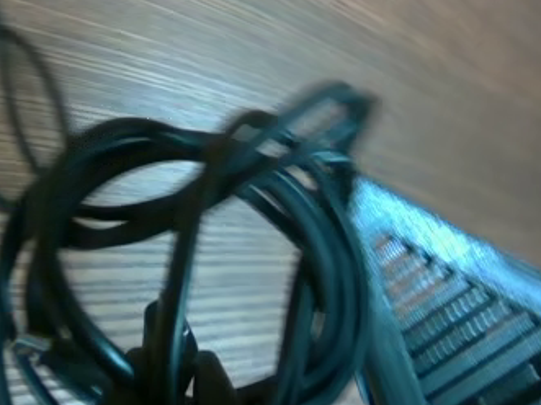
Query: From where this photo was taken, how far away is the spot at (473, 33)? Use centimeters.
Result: About 43.3 centimeters.
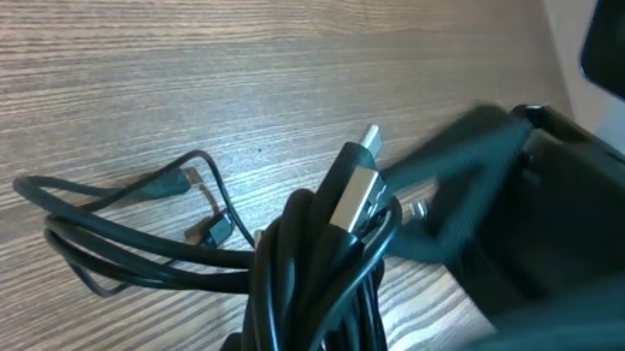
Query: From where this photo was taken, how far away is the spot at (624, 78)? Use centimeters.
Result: About 13.9 centimeters.
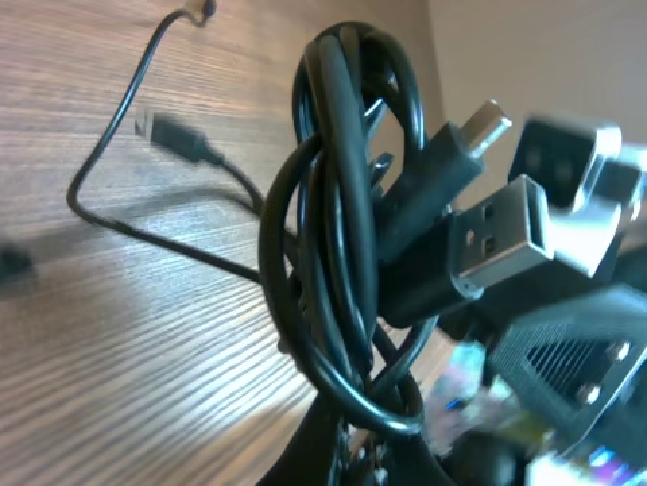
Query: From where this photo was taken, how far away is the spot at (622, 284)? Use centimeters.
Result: About 23.6 centimeters.
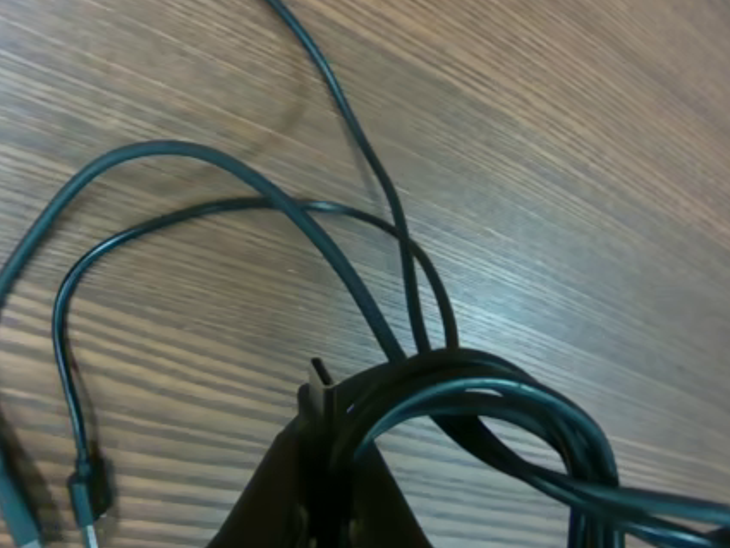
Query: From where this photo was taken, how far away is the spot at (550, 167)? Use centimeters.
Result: About 25.2 centimeters.
